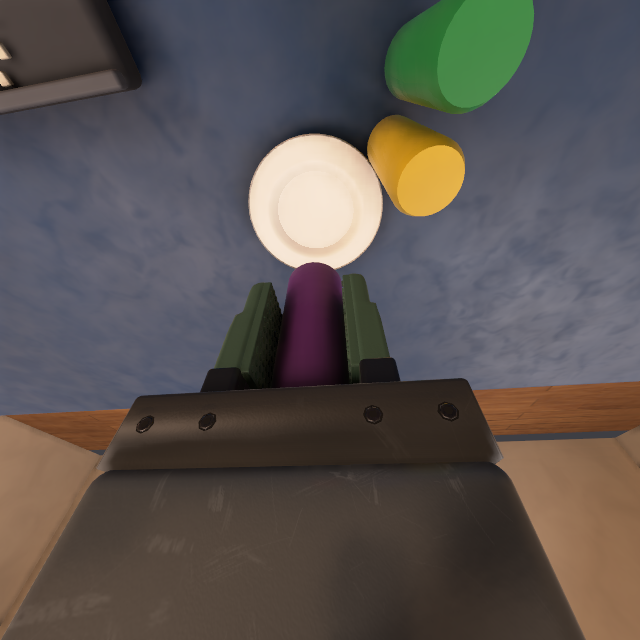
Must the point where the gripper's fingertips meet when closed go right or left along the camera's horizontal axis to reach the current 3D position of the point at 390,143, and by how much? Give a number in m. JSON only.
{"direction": "right", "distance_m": 0.041}

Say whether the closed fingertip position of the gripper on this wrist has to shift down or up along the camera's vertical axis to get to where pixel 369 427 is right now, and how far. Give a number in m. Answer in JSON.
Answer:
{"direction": "down", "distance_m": 0.033}

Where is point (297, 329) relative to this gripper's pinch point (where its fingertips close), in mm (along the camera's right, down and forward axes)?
(-6, 11, -24)

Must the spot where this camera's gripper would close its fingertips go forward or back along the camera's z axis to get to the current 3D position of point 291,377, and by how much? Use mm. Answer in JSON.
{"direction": "back", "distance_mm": 41}

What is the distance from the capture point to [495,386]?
0.411 metres

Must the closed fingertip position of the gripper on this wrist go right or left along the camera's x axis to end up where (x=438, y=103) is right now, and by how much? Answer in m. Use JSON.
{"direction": "right", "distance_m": 0.050}

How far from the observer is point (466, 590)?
0.038 meters

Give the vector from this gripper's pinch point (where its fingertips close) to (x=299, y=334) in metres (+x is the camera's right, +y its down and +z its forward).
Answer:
(-0.005, 0.013, -0.027)

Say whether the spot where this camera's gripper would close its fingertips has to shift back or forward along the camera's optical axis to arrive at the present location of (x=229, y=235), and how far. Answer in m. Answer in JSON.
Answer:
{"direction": "forward", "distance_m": 0.095}

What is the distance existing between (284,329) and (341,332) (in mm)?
27

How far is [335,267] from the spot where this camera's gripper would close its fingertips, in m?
0.117

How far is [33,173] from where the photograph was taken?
0.191 meters

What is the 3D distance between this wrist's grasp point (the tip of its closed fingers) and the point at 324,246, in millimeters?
115

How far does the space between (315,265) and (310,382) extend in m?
0.076

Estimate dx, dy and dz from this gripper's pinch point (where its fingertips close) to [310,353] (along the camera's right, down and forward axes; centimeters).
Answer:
(0.0, 2.0, -3.5)

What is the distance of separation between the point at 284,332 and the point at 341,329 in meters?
0.027

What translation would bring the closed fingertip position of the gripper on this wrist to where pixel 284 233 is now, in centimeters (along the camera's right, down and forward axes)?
(-2.8, -7.0, 8.7)

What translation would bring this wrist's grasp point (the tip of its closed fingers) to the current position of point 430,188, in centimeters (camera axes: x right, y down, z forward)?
(5.5, -5.4, -1.9)

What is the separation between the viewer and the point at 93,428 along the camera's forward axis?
251.6cm

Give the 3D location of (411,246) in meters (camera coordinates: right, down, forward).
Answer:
(0.087, -0.070, 0.232)
